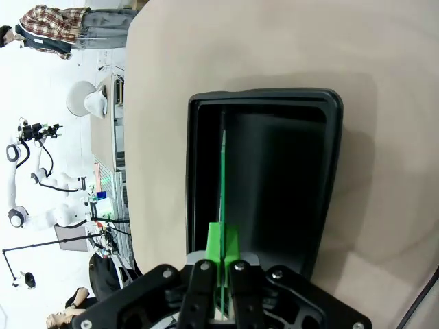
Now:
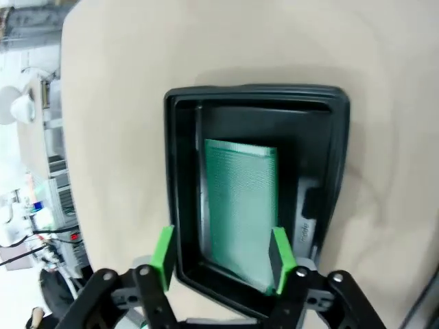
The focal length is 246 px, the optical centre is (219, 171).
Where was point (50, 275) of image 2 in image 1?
[102, 260]
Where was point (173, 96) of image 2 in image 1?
[196, 101]
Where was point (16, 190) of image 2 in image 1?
[83, 178]
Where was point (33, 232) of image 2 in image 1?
[92, 218]
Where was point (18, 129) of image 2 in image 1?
[90, 122]
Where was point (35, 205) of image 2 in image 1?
[98, 194]
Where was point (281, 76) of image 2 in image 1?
[293, 82]
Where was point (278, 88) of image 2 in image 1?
[276, 92]
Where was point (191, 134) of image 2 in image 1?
[214, 138]
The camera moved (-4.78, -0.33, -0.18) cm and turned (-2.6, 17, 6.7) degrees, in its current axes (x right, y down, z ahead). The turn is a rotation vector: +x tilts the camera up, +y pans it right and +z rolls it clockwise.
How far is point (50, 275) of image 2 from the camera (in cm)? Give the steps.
Match in image 1: (102, 260)
Lens distortion: too large to triangulate
Depth by eye ≈ 125.2 cm
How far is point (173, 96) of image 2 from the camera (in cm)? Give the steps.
Match in image 1: (196, 101)
Lens distortion: small
Corrected for the turn = (196, 101) rotated by (2.6, -17, -6.7) degrees = (107, 90)
Parallax in x = 107 − 173 = -66 px
Pixels from centre = 107 − 219 = -112 px
Depth = (focal length × move right − pixels from centre × move ahead) ÷ parallax = (246 × (-4.78) − (-112) × (-0.18)) ÷ (-66) = (-1175.88 − 20.16) ÷ (-66) = -1196.04 ÷ (-66) = 18.1 cm
